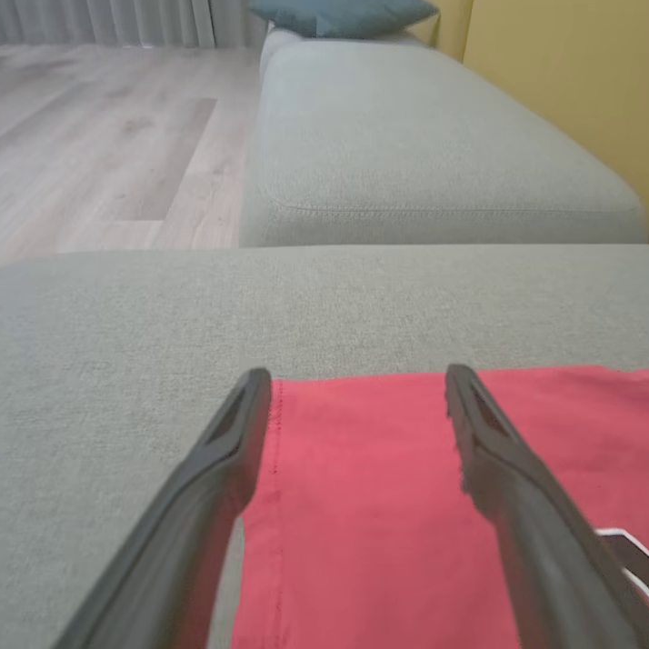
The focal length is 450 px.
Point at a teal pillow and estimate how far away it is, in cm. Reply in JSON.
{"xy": [377, 20], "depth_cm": 139.2}
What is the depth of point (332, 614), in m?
0.16
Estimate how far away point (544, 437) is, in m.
0.23
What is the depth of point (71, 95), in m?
1.99
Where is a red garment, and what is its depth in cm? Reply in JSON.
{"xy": [374, 561], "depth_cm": 17.5}
